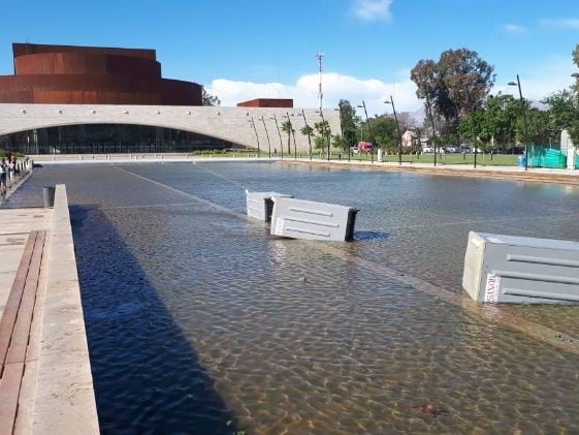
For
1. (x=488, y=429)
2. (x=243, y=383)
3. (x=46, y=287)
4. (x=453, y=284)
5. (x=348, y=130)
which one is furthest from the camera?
(x=348, y=130)

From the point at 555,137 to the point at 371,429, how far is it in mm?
63311

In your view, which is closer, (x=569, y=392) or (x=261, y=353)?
(x=569, y=392)

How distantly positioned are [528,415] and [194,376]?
2555 mm

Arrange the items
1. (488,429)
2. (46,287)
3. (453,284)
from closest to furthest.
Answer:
(488,429) < (46,287) < (453,284)

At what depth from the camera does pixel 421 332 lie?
5.89 metres

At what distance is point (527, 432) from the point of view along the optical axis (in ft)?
12.8

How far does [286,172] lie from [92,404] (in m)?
39.4

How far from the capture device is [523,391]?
14.8 ft

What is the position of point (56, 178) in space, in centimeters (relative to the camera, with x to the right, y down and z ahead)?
(-1418, -239, 3712)

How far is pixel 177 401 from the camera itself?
4435 mm

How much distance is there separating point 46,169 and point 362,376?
50.9 m

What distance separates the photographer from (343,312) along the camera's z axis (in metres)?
6.59

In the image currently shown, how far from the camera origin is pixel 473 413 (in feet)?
13.7

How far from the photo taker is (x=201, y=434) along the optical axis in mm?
3956

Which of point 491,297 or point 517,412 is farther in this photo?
point 491,297

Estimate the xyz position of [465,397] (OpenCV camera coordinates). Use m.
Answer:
(1.32, 1.34, 4.44)

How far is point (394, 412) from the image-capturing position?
4.20 metres

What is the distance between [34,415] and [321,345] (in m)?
2.71

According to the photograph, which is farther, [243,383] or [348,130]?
[348,130]

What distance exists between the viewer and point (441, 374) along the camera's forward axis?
4861 millimetres

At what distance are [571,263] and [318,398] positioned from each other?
12.2ft

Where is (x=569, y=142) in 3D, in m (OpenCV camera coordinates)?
(21.58, -5.81, 45.49)
